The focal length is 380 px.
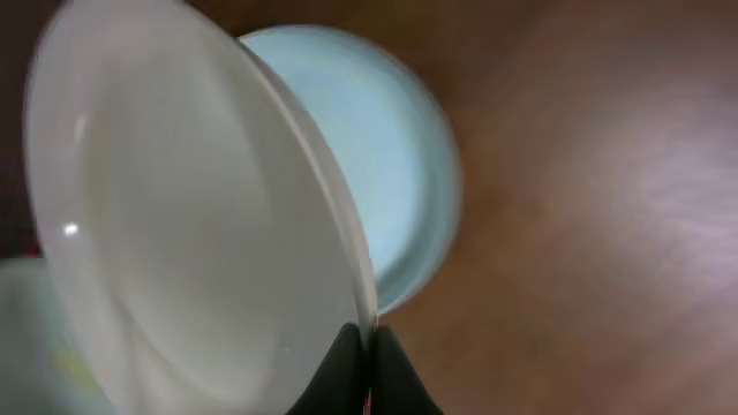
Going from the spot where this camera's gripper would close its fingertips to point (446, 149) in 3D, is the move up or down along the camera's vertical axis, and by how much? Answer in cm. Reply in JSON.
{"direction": "up", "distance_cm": 6.9}

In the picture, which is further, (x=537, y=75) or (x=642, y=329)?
(x=642, y=329)

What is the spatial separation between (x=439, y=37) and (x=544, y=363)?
0.22 meters

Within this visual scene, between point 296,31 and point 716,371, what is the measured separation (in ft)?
1.10

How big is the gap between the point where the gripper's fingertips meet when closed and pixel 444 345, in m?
0.18

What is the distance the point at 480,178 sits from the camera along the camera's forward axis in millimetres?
228

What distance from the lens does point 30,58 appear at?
25.9cm

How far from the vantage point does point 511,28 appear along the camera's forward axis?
20.7cm

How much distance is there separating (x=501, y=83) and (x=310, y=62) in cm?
11.1

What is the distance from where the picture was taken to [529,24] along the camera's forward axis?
0.672 ft

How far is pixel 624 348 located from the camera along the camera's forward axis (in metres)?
0.24

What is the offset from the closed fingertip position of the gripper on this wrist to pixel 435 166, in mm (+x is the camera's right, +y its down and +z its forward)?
(42, -59, 131)

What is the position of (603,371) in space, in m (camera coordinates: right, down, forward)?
(0.158, 0.110, 0.246)

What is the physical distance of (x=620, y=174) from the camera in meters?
0.21

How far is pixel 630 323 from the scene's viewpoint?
23.5cm

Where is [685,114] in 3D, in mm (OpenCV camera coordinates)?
(176, -50, 204)

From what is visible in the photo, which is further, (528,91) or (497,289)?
(497,289)

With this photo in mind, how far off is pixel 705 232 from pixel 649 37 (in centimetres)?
11.7

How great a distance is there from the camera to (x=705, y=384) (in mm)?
238

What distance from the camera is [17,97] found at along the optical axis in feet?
0.88

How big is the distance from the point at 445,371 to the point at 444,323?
3.9cm

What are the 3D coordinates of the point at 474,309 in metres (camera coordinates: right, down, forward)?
(0.073, 0.069, 0.250)

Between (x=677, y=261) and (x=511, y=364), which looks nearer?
(x=677, y=261)

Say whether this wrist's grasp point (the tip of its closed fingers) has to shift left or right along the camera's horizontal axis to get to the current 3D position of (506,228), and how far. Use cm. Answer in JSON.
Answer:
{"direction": "right", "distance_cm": 8.8}

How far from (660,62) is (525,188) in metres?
0.10
